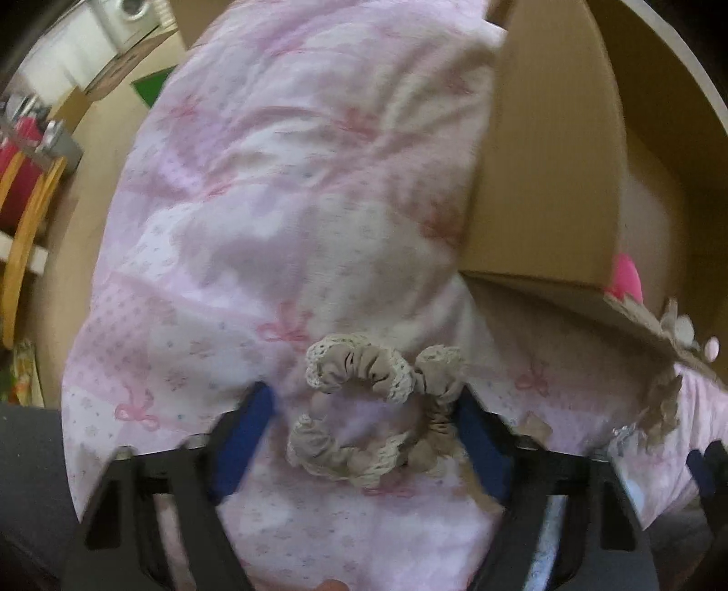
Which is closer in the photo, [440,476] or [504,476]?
[504,476]

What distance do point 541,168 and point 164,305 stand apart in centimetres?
16.0

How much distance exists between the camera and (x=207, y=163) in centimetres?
14.4

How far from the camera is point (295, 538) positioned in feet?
0.314

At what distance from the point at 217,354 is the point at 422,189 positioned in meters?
0.125

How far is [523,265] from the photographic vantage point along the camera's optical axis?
74mm

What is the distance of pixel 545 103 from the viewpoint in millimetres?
64

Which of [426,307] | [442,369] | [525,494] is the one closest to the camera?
[525,494]

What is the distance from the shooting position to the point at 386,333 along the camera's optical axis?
11.7 centimetres

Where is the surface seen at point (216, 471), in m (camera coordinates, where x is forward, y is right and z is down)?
(0.060, -0.040, 0.045)

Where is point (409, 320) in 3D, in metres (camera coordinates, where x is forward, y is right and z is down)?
(0.120, 0.021, 0.005)

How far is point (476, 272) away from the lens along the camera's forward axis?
11.2cm

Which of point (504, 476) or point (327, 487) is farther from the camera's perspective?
point (327, 487)

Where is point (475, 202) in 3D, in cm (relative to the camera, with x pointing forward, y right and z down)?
(12.8, 5.9, -5.5)

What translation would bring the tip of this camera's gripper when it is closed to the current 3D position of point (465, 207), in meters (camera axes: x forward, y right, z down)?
(0.002, 0.055, -0.088)

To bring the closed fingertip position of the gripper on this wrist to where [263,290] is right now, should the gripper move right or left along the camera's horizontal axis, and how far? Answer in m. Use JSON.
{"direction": "left", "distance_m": 0.042}

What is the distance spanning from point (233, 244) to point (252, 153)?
0.060 meters

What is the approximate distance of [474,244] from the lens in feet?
0.389

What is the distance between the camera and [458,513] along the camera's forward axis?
10.8cm

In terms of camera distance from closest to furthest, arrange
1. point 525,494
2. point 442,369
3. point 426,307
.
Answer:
point 525,494 → point 442,369 → point 426,307

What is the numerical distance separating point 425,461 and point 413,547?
53mm

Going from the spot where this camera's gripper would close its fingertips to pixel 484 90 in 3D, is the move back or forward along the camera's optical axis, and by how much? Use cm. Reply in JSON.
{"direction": "forward", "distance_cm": 2.0}

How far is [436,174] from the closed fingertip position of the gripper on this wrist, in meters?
0.114

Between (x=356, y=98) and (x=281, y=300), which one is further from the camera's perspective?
(x=356, y=98)

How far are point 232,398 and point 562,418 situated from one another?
0.174 m

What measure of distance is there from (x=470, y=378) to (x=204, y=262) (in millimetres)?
136

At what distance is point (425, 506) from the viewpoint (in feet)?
0.355
